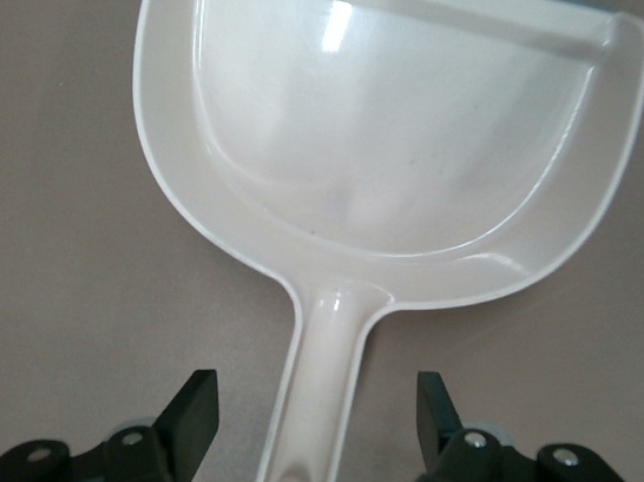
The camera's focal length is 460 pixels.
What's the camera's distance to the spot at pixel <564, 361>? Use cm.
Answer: 24.3
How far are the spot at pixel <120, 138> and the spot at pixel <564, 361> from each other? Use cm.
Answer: 26.8
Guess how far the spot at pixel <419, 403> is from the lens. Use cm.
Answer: 14.9
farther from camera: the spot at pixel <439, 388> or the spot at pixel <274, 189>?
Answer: spot at pixel <274, 189>
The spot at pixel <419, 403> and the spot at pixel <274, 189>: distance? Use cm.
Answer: 13.1
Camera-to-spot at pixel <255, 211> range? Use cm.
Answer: 23.3
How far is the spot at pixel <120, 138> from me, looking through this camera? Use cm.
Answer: 24.7
